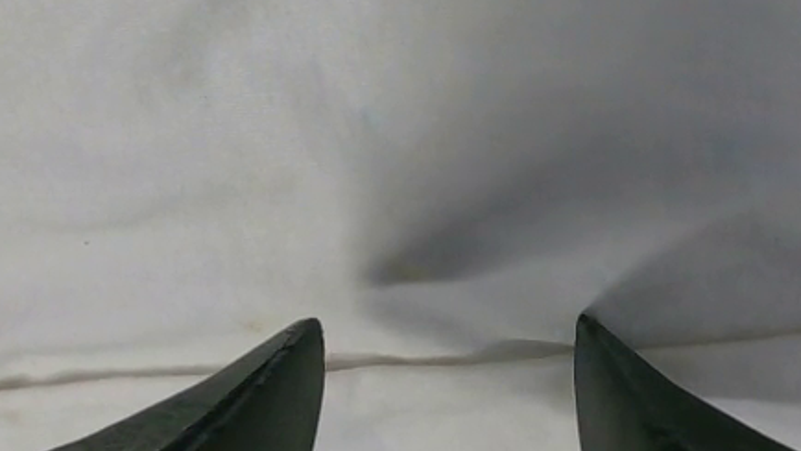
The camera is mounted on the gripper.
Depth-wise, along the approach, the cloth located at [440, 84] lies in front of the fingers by 1.8 centimetres.
